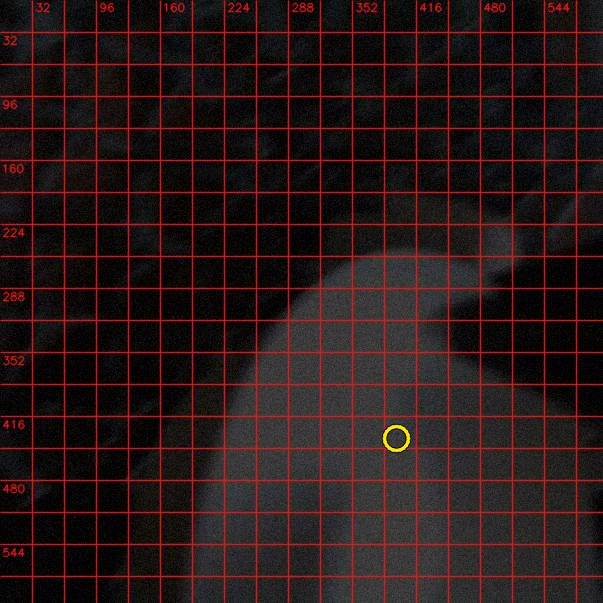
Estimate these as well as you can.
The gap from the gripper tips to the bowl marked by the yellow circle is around 5.5 cm.
